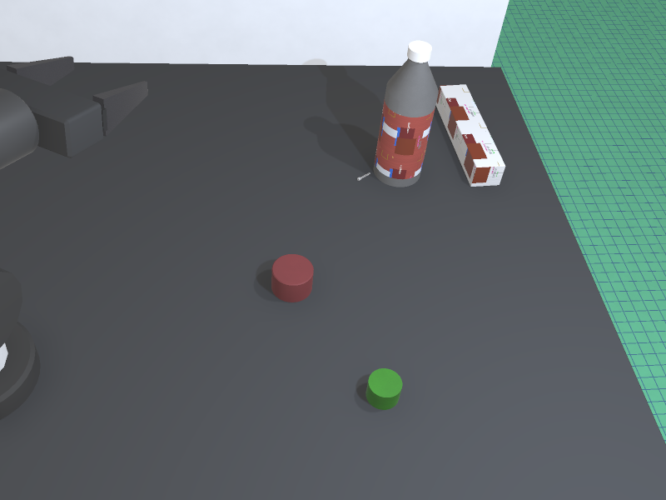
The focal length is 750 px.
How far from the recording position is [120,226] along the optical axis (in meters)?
0.974

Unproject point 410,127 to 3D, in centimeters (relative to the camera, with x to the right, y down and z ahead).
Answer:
(10.3, -16.2, 99.0)

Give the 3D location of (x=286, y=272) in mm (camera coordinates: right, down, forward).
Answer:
(-55, 27, 899)

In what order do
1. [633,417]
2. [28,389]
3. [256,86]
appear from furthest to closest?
1. [256,86]
2. [633,417]
3. [28,389]

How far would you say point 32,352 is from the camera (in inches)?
31.32

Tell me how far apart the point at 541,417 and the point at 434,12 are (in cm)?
75.1

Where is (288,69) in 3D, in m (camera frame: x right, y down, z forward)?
(-0.074, -0.299, 1.244)

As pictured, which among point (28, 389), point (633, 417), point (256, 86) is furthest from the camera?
point (256, 86)

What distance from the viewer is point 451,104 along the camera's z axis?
1.149 metres

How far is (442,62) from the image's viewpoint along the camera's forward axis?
1364mm

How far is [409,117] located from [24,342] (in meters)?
0.538

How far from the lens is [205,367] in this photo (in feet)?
2.753

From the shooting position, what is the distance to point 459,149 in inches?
43.99

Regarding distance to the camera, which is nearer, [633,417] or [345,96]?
[633,417]

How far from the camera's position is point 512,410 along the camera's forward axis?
2.736 feet

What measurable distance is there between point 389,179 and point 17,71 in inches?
19.91

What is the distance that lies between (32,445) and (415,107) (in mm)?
598

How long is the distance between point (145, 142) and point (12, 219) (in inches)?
8.64

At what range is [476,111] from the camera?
1143 mm

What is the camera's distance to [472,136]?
43.32 inches

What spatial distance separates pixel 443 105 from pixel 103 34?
1.897 ft
